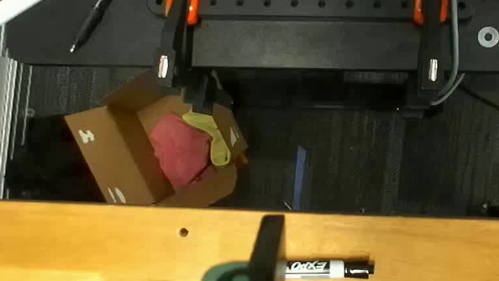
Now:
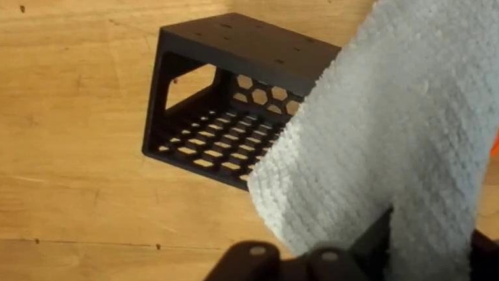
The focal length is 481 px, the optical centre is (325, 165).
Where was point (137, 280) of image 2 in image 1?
out of view
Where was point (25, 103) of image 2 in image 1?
out of view
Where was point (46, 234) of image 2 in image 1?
out of view
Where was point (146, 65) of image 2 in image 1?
out of view
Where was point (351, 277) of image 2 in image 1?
on the gripper
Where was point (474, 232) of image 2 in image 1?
on the gripper
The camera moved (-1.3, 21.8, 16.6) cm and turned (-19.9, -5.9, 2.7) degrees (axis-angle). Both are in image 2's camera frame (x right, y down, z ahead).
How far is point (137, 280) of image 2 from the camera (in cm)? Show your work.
Same point in image 1: out of view, so can't triangulate
Depth ≈ 50.0 cm
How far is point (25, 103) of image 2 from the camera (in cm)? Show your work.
Same point in image 1: out of view, so can't triangulate
Depth ≈ 44.6 cm
